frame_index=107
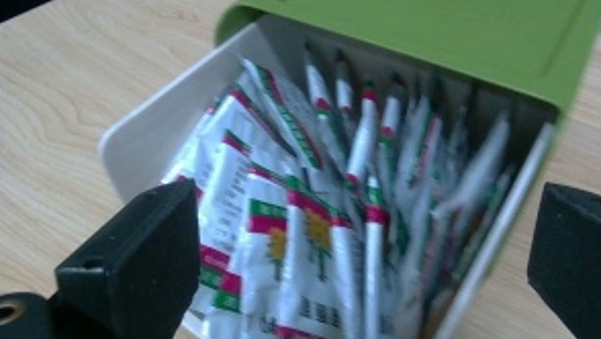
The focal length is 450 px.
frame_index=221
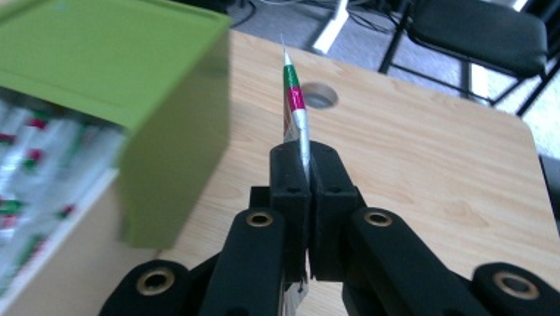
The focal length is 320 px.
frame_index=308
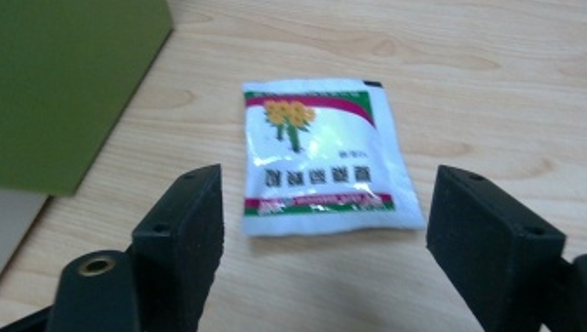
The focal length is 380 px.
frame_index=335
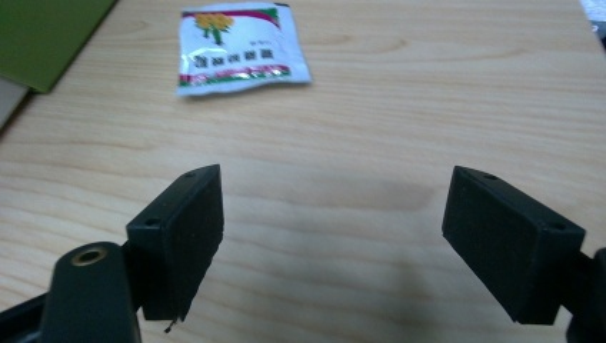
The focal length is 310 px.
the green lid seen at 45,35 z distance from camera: 6.6 inches
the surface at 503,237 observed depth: 2.9 inches
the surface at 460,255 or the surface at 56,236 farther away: the surface at 56,236
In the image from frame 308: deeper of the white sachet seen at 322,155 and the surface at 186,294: the white sachet seen at 322,155
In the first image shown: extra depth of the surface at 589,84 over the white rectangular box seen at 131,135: 6.9 inches
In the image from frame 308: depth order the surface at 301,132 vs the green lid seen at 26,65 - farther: the surface at 301,132
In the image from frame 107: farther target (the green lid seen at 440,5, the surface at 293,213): the green lid seen at 440,5
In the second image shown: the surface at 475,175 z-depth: 13.0 inches
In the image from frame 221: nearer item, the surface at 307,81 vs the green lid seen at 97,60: the green lid seen at 97,60
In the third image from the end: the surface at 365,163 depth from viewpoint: 12.7 inches
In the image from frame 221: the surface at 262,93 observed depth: 14.7 inches
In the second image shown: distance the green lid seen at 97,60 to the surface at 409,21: 39.2 inches
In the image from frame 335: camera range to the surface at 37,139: 6.2 inches
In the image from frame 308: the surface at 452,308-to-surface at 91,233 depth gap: 0.9 inches
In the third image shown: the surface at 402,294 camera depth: 5.3 inches
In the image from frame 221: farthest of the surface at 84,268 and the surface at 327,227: the surface at 84,268
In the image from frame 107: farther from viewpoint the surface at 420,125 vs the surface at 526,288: the surface at 526,288
